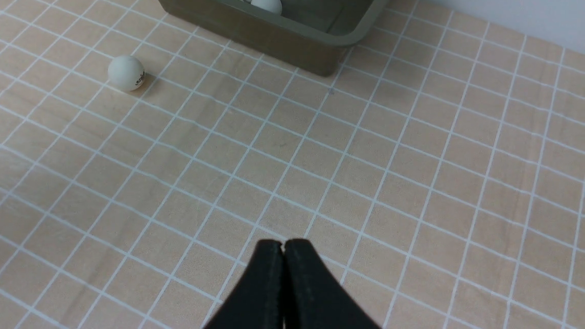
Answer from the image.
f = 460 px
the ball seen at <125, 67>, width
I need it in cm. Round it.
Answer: 4cm
